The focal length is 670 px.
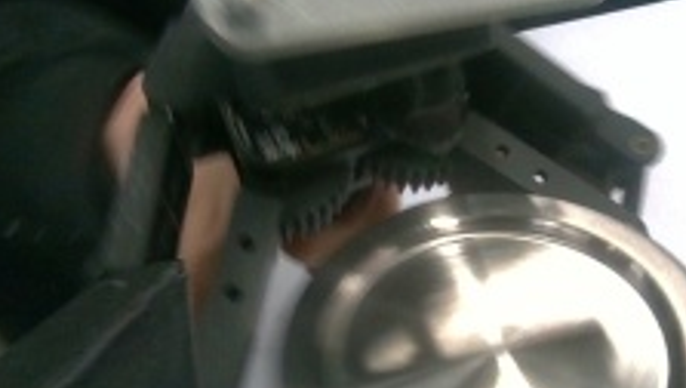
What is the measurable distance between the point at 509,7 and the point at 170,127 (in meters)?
0.074

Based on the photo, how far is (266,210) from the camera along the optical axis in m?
0.140

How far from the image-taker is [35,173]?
0.244 meters

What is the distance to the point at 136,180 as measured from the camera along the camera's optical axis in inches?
5.29

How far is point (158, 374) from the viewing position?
7.9cm

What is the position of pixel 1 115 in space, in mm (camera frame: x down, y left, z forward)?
(-26, 114, 247)

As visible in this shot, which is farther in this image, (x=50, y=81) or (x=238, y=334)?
(x=50, y=81)

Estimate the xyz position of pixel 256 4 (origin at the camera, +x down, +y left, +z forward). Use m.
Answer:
(-0.025, 0.011, 0.093)

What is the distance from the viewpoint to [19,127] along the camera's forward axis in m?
0.245

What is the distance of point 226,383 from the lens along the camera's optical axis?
0.414 feet

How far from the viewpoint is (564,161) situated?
0.152m

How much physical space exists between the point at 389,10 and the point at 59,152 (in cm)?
17.6

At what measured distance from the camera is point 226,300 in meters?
0.133

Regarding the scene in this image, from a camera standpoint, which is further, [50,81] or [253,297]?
[50,81]

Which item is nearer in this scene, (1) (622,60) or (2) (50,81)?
(2) (50,81)

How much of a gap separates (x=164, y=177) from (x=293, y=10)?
5.5cm

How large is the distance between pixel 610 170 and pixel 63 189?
0.588 ft

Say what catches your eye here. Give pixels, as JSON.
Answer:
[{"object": "round lid", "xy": [506, 377]}]
